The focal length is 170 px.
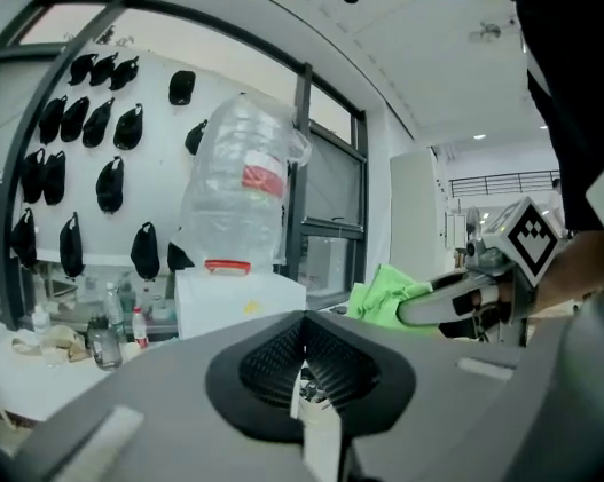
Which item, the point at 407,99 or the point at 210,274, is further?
the point at 407,99

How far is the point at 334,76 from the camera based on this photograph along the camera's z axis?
4.201ft

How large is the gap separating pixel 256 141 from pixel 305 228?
2.873 feet

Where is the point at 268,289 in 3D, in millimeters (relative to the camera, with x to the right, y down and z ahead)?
(-75, 110, 383)

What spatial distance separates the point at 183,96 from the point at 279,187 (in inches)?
36.53

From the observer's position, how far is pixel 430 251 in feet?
4.07

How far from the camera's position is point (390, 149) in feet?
5.12

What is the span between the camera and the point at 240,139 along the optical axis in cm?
34.7

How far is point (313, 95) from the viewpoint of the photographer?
4.376ft

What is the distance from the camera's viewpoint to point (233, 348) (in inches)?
2.69

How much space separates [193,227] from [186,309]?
0.18 m

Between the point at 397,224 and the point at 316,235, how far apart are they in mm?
794

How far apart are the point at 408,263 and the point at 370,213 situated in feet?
2.05

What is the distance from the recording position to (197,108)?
29.63 inches

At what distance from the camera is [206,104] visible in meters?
0.78

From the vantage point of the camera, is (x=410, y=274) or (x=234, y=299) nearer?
(x=234, y=299)

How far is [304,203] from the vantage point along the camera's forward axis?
1.19 meters

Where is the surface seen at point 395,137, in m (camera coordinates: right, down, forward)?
(1.126, -1.215, 1.695)

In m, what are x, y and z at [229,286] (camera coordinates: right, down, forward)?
(-0.155, 0.100, 0.353)

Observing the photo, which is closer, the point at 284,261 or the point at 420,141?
the point at 284,261

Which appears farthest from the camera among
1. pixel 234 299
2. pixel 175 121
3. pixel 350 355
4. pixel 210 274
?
pixel 175 121

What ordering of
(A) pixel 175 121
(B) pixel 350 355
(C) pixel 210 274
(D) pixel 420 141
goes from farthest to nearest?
1. (D) pixel 420 141
2. (A) pixel 175 121
3. (C) pixel 210 274
4. (B) pixel 350 355

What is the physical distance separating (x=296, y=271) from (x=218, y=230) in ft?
2.77
